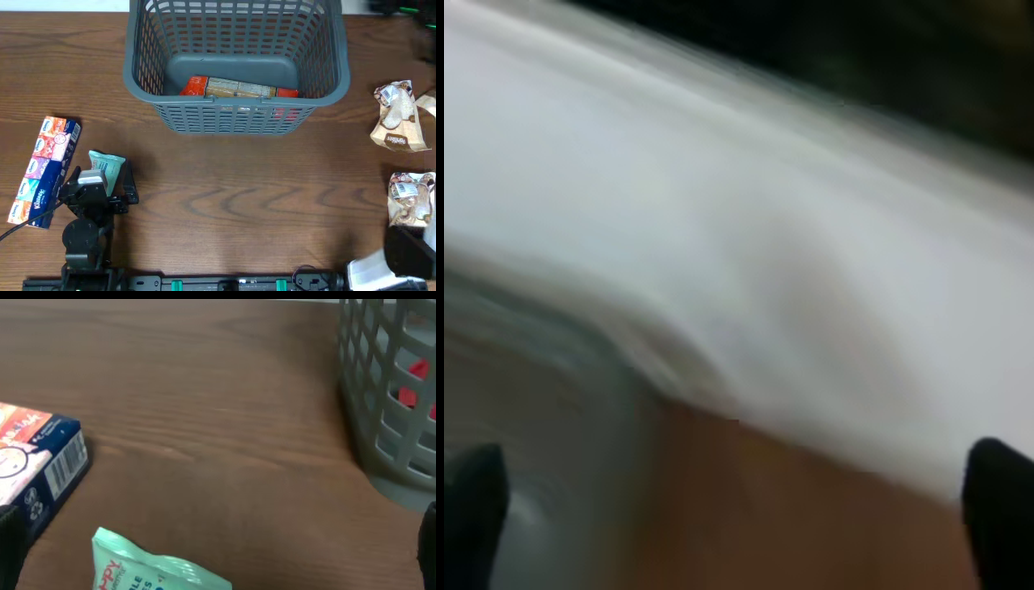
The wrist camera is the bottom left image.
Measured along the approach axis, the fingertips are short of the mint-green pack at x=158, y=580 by 2.7 inches.
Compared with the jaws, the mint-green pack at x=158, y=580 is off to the left.
